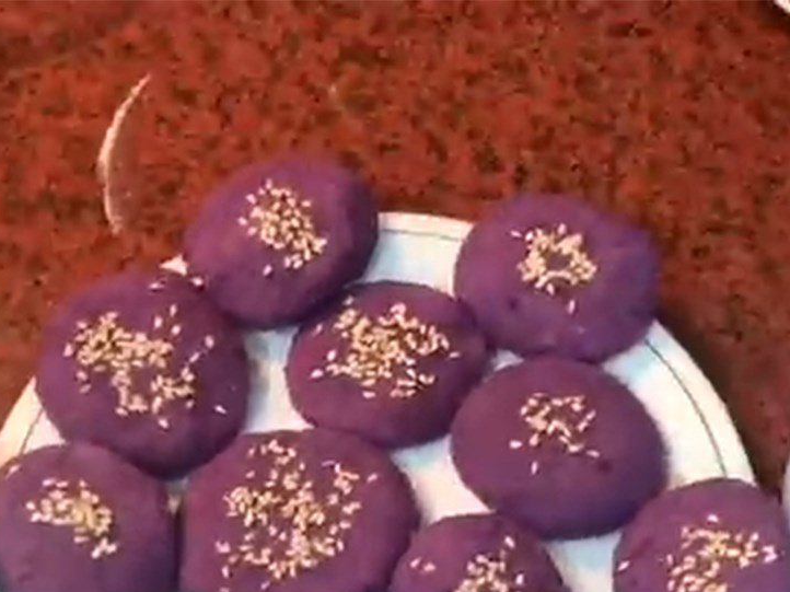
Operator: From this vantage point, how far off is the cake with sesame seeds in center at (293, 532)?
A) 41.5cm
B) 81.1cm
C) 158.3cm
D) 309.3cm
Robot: B
